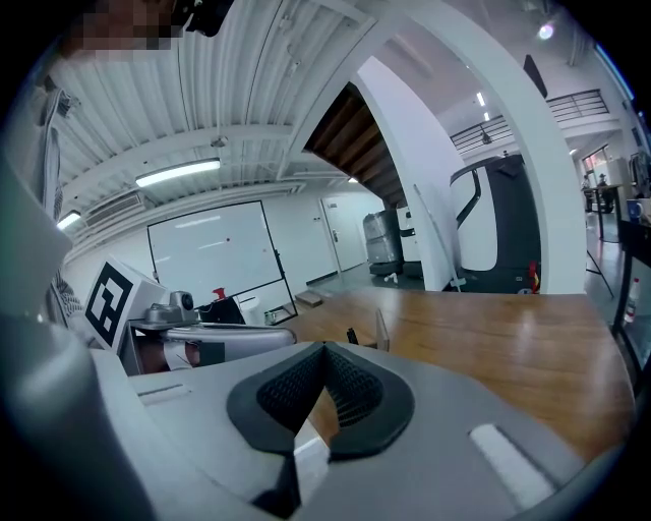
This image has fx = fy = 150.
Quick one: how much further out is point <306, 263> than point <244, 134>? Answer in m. 1.96m
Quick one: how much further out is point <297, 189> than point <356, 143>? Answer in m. 1.24m
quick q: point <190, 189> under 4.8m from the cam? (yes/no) yes
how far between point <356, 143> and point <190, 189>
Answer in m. 3.00m
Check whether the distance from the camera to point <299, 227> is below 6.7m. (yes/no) yes
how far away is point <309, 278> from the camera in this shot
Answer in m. 3.40m
